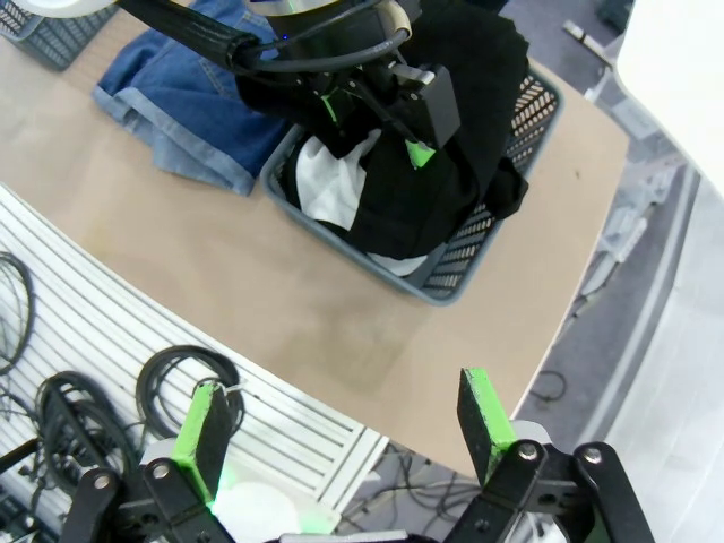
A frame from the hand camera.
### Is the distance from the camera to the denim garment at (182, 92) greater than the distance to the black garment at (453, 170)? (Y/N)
Y.

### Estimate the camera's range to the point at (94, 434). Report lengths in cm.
56.3 centimeters.

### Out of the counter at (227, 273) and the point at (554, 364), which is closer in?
The counter at (227, 273).

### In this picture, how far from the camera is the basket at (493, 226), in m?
0.392 meters.

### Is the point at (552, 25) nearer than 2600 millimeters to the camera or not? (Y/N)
Y.

